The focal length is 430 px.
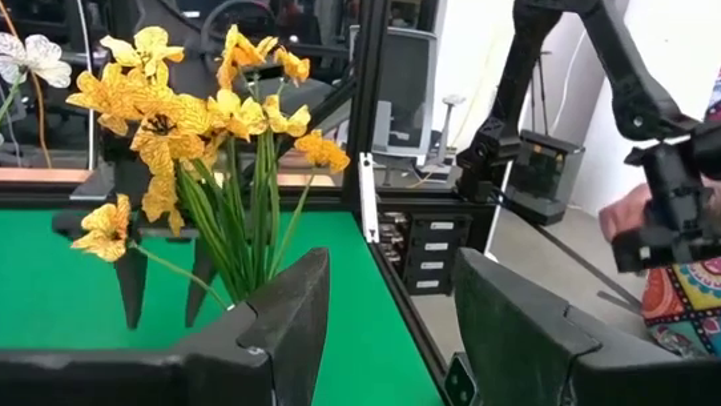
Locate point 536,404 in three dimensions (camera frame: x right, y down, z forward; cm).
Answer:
(2.8, 3.2, 6.9)

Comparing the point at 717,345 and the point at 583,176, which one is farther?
the point at 583,176

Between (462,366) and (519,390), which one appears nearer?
(519,390)

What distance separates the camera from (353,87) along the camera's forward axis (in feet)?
2.214

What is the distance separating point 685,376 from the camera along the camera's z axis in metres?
0.042

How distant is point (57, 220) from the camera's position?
13.90 inches

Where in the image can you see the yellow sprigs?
(210, 124)

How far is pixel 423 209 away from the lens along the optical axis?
78.0 centimetres

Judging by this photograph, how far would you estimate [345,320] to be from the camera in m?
0.493

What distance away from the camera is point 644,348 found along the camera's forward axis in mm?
62

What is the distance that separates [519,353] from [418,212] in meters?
0.709

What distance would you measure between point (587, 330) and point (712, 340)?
1710mm

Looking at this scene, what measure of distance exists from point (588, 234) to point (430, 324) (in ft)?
7.244

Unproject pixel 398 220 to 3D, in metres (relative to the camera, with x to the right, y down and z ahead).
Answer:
(0.067, 0.031, 0.777)

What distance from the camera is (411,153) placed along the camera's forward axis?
2.065m

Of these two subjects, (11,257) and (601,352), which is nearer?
(601,352)

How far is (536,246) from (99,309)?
2109 mm

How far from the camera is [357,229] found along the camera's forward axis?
0.697 meters
